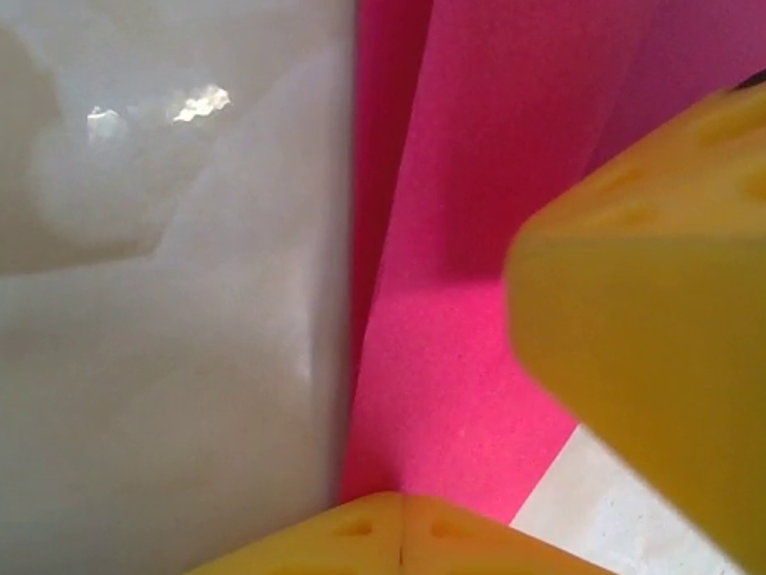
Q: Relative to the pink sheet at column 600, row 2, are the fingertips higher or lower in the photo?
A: Lower
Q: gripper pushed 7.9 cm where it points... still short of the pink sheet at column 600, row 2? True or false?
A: False
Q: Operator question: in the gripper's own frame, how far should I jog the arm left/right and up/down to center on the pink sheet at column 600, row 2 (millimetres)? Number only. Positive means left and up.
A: [-30, 67]
